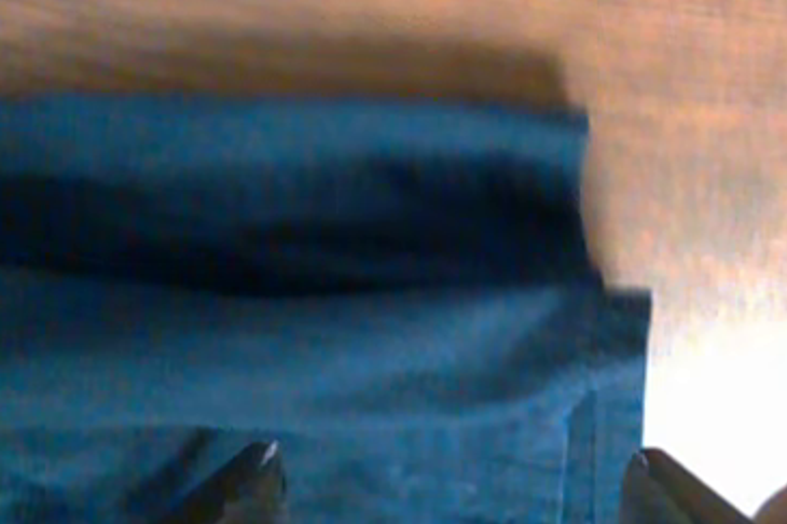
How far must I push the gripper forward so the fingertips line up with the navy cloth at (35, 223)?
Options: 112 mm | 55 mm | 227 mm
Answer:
112 mm
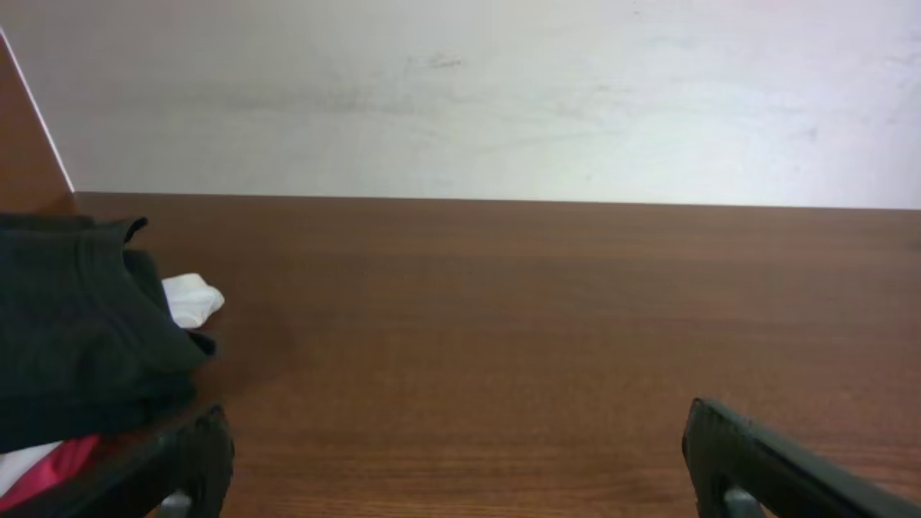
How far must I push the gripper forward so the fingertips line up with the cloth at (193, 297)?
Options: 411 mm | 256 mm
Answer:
256 mm
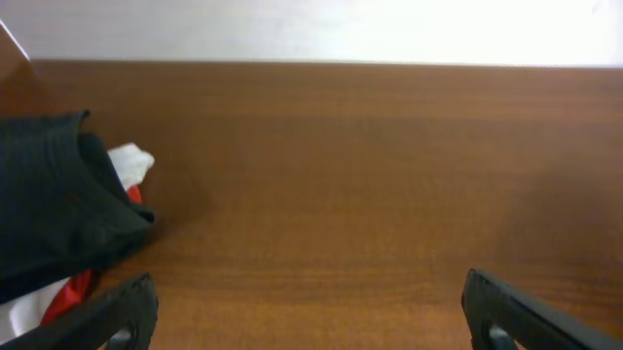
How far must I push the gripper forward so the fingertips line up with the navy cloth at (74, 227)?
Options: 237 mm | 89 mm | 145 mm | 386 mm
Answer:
145 mm
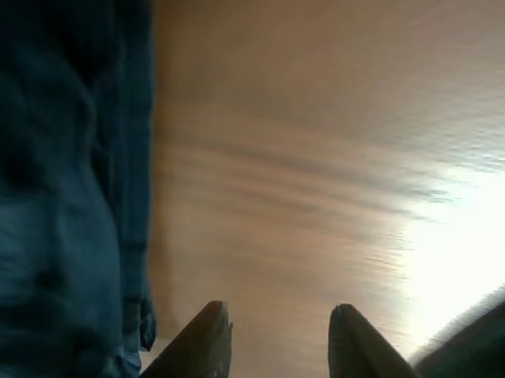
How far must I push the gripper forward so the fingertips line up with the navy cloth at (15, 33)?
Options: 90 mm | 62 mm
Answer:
90 mm
